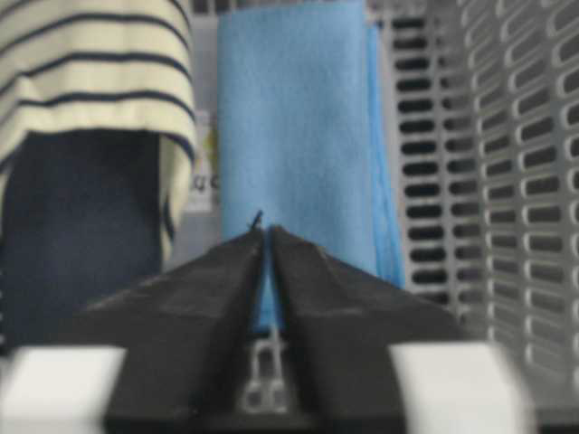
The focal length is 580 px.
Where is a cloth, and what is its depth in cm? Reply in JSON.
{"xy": [294, 136], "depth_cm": 25.1}
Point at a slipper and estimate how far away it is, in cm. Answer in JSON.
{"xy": [90, 109], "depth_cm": 22.8}
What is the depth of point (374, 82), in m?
0.259
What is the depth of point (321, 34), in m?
0.246
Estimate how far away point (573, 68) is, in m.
0.258
